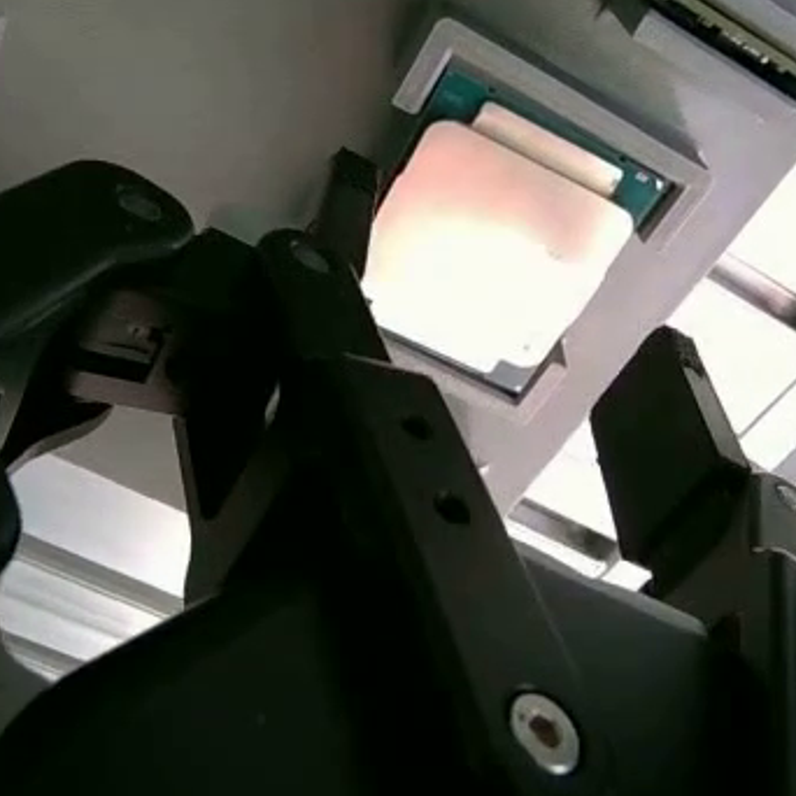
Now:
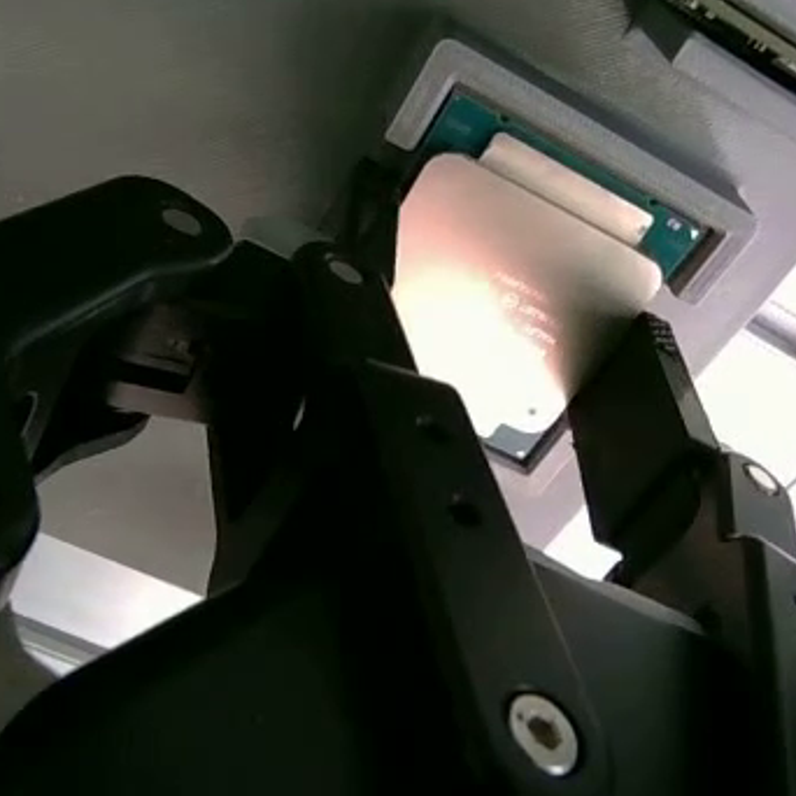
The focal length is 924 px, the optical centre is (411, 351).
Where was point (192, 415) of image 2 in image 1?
moved
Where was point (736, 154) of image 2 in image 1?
[694, 119]
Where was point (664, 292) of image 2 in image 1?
[634, 239]
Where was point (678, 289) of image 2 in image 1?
[645, 236]
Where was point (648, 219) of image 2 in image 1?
[618, 174]
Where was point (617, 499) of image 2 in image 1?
moved
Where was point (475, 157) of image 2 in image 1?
[468, 123]
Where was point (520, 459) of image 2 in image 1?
[514, 392]
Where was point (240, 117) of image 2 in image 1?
[267, 88]
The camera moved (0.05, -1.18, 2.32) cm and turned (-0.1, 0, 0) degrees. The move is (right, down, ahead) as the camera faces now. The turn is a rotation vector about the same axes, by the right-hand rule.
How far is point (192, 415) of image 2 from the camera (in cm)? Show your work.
Same point in image 1: it moved, so can't triangulate
Depth ≈ 11.3 cm
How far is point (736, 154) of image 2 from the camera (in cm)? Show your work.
Same point in image 1: (694, 119)
Lens distortion: small
Corrected for the turn = (694, 119) rotated by (0.1, 0, 0) degrees = (694, 117)
Disparity in x = 694 - 736 = -42 px
Pixels from centre = 694 - 411 = 283 px
Depth = (focal length * move right - pixels from centre * move ahead) / disparity = (924 * 0.05 - 283 * 2.32) / (-42) = (46.2 - 656.56) / (-42) = -610.36 / (-42) = 14.5 cm
